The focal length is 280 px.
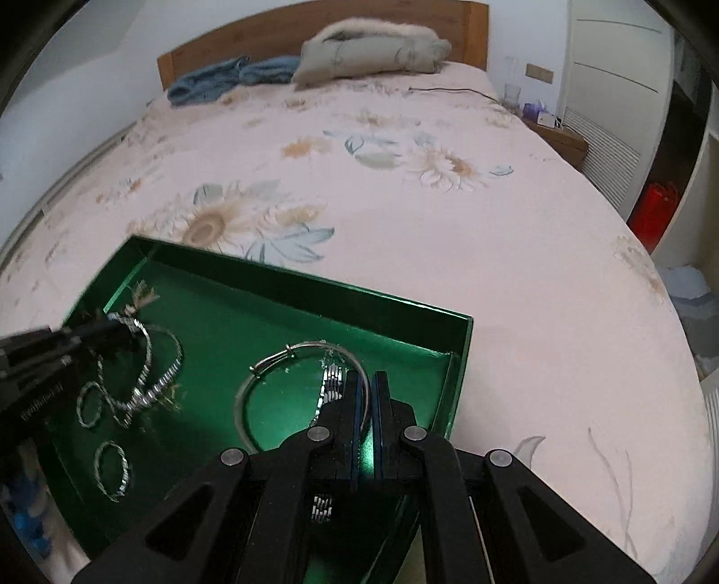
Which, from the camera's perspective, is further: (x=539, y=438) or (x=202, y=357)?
(x=202, y=357)

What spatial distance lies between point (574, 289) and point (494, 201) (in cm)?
12.3

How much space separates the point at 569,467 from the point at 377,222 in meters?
0.215

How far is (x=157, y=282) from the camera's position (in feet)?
0.619

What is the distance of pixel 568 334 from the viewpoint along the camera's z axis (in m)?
0.140

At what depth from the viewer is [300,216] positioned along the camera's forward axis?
0.738 feet

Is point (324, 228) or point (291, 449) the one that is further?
point (324, 228)

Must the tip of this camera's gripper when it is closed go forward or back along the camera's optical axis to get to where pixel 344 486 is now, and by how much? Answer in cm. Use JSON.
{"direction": "back", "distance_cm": 7.0}

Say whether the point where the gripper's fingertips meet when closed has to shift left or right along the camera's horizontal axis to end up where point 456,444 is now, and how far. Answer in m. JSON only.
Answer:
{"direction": "right", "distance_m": 0.040}

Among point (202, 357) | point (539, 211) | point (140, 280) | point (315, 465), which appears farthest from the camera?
point (539, 211)

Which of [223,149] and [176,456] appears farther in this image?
[223,149]

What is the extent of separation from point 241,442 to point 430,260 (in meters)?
0.162

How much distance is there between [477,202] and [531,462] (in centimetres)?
22.5

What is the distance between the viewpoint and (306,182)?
268 millimetres

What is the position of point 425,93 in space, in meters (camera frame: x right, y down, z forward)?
(0.178, -0.634, 0.634)

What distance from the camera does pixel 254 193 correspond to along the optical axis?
0.259m

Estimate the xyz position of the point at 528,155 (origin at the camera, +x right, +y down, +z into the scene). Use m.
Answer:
(0.258, -0.241, 0.338)

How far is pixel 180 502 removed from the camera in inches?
1.53

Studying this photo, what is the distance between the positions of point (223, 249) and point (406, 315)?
6.51 inches

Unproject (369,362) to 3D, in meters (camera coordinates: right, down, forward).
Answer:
(0.002, 0.029, 0.141)

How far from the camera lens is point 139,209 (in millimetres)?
288

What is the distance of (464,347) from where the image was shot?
0.362ft

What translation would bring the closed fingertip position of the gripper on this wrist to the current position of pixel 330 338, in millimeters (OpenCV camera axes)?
(-21, -19, 22)

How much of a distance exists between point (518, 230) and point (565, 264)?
0.052 m

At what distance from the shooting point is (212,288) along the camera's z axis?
17.9 cm

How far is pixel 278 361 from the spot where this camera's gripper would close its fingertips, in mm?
52

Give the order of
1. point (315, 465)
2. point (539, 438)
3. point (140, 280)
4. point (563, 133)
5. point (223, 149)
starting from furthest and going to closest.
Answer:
point (563, 133), point (223, 149), point (140, 280), point (539, 438), point (315, 465)
